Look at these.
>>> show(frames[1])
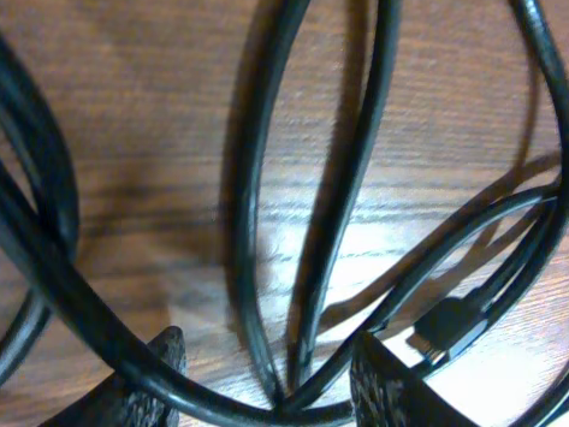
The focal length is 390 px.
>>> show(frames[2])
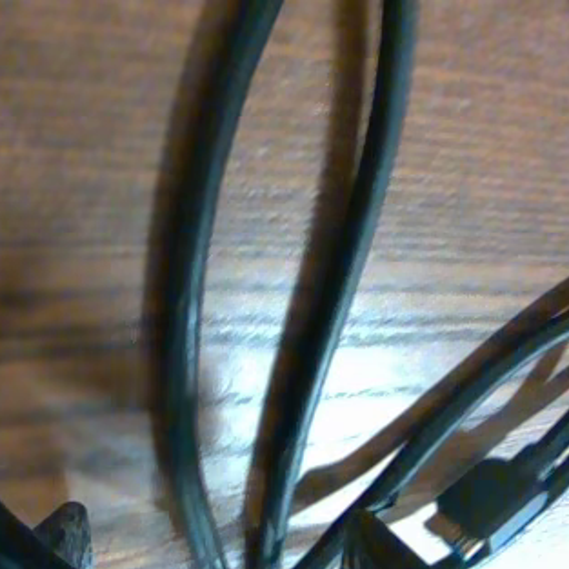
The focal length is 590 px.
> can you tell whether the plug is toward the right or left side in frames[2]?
Right
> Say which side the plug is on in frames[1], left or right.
Right
